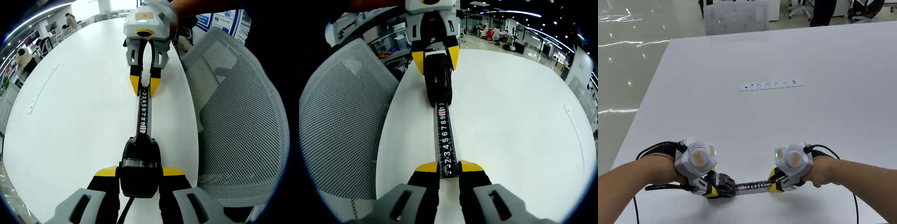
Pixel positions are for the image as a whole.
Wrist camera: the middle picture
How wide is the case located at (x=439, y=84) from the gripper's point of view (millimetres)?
45 millimetres.
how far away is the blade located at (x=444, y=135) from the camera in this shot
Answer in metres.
0.138 metres.
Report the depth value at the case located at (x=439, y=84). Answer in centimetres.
15.4 centimetres.
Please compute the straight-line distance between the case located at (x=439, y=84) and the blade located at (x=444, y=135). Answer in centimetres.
8.0 centimetres.
